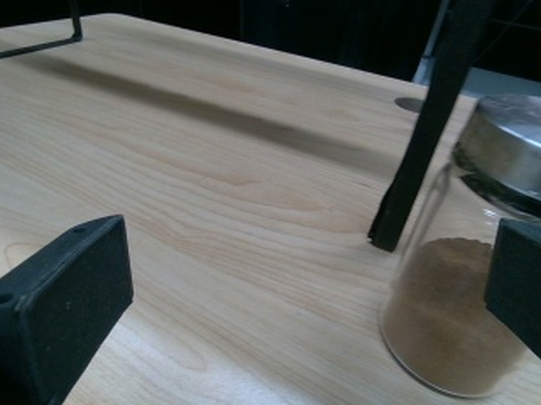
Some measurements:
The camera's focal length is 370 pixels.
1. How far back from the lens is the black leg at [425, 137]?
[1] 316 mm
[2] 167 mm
2
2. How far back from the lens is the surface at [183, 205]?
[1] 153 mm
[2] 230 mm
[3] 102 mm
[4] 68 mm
2
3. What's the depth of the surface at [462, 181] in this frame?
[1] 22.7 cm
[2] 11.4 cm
2
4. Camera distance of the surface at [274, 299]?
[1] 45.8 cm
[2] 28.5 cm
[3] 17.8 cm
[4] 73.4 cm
3
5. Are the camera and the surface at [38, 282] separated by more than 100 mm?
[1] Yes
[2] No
2
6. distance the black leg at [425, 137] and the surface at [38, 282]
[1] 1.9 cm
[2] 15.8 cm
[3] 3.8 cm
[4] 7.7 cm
2
